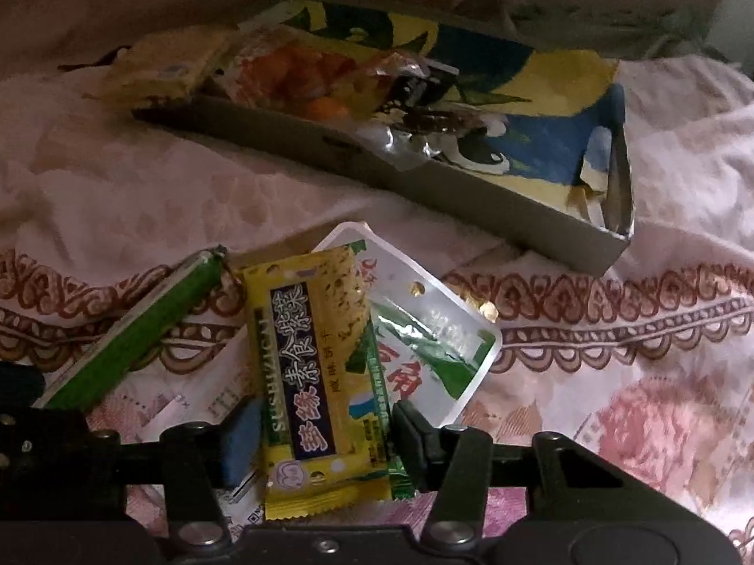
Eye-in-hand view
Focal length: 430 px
<question>Measured side to side, is the yellow packet at pixel (310, 332) larger than 0.08 metres? Reply YES or NO.</question>
<answer>NO</answer>
